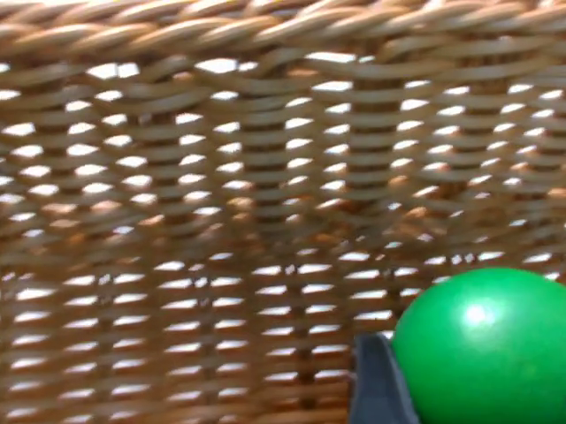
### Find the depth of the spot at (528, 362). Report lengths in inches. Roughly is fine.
Around 4 in.

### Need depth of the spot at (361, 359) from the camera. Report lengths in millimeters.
Around 103 mm.

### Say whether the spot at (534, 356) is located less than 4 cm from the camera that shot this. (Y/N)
N.

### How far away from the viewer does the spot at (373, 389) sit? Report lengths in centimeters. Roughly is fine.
Around 9 cm.

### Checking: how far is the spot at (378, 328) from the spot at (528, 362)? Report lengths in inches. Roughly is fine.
Around 3 in.

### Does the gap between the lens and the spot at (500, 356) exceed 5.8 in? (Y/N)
N.

